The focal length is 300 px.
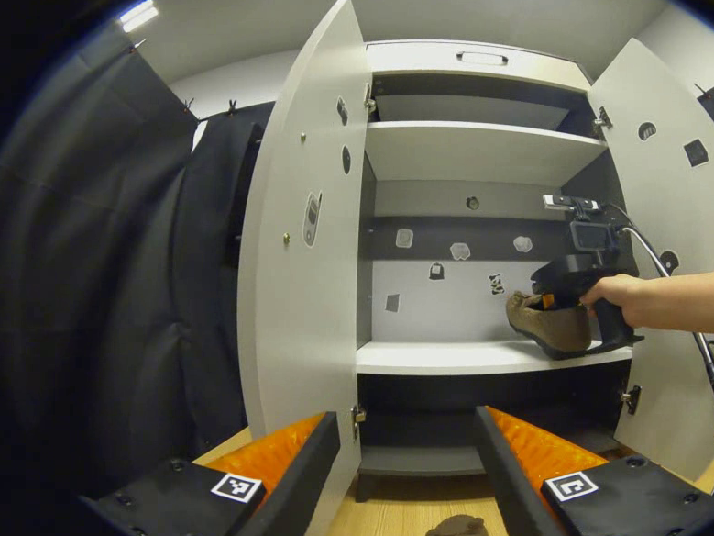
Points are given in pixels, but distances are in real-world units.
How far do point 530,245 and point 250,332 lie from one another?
74.0 centimetres

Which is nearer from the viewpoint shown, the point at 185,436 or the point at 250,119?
the point at 185,436

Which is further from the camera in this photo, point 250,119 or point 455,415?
point 250,119

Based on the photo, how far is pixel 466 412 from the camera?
22.00 inches

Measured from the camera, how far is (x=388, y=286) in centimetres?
76.5

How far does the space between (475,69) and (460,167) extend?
28.4cm

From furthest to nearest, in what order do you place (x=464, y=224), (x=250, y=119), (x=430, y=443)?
(x=250, y=119) → (x=464, y=224) → (x=430, y=443)

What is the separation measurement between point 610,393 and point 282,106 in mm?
689

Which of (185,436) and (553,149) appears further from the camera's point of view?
(185,436)

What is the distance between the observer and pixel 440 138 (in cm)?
51.5

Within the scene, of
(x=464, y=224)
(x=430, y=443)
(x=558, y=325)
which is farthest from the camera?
(x=464, y=224)

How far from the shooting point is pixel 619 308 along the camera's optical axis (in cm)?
23.1

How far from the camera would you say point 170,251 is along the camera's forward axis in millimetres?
881

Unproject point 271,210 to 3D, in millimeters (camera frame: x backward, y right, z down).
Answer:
(-195, -60, -45)

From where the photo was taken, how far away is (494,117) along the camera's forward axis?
612mm

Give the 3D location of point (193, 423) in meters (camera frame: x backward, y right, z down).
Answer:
(-0.830, -0.647, 0.634)

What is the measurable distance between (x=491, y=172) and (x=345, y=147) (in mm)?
452

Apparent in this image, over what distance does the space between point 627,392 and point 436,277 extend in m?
0.548

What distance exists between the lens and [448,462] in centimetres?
36.1

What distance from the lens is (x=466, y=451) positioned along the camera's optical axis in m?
0.389

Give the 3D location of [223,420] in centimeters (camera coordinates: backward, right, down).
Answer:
(-90.4, -54.6, 64.4)

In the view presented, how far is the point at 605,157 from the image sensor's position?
39.4cm

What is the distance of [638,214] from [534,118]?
431mm
